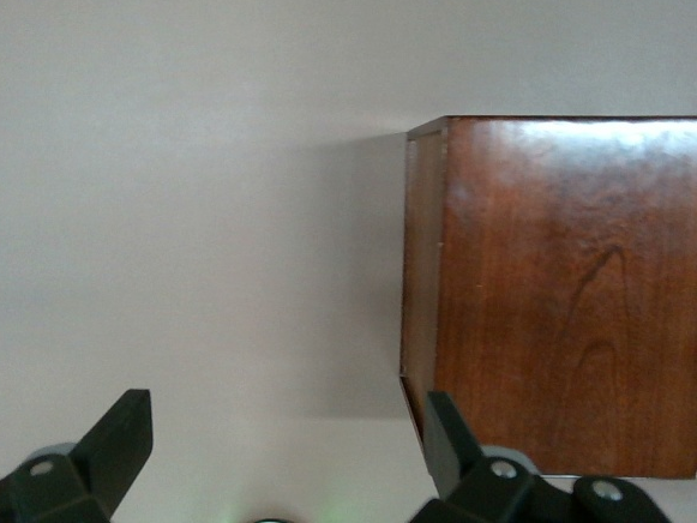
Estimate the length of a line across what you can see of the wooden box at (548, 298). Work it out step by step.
Actual size: about 33.5 cm
Edge pixels: (548, 472), (550, 119)
Apparent size = sqrt((550 - 548)^2 + (472 - 119)^2) = 353 px
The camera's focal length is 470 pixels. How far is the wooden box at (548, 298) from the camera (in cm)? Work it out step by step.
Depth = focal length * actual size / apparent size = 470 * 33.5 / 353 = 44.6 cm
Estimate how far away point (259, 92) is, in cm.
60.9
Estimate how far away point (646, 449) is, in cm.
44.2
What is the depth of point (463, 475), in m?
0.110
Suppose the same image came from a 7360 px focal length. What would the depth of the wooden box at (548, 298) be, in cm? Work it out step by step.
Depth = focal length * actual size / apparent size = 7360 * 33.5 / 353 = 698.5 cm
